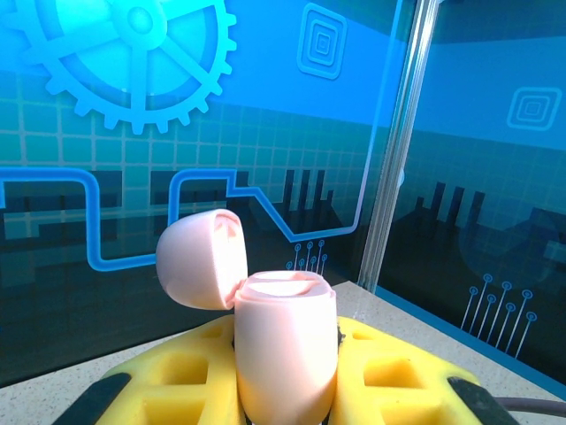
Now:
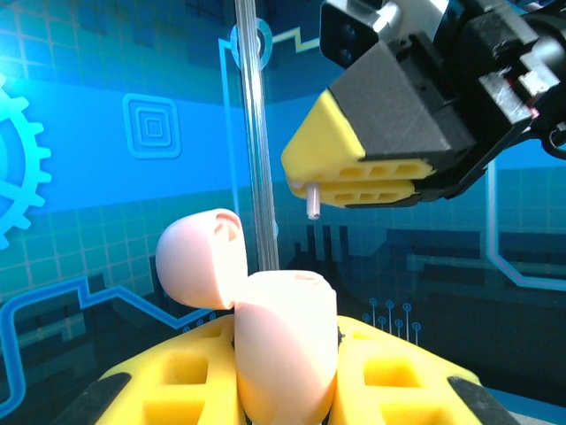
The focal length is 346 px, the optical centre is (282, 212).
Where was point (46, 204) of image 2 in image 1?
[222, 94]
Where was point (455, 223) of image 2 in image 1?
out of view
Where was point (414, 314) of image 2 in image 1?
[533, 303]
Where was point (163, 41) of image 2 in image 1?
out of view
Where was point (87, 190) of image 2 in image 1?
[255, 91]
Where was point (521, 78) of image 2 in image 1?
out of view
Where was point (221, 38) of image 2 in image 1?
out of view
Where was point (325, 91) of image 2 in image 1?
moved
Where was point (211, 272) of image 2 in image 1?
moved
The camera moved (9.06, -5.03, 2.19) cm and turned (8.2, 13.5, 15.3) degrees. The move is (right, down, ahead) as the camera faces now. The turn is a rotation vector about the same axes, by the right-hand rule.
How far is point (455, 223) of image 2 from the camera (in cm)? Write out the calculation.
Match in image 1: out of view, so can't triangulate
Depth ≈ 64.4 cm
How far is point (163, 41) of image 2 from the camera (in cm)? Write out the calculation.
Match in image 1: out of view, so can't triangulate
Depth ≈ 66.3 cm
